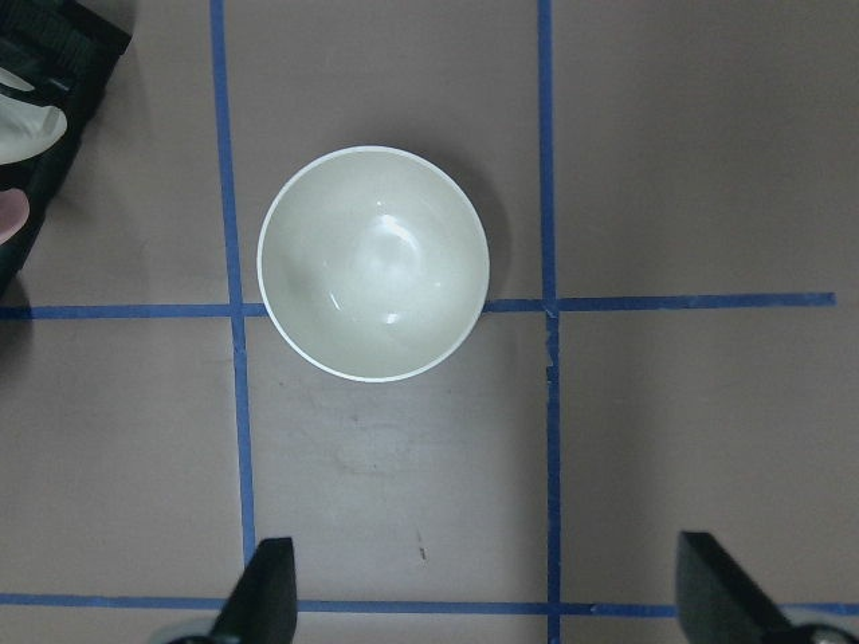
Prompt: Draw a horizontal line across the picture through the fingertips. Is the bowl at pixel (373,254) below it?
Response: no

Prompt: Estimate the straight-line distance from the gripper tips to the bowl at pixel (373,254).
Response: 32.9 cm

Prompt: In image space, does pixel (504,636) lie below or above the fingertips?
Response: below

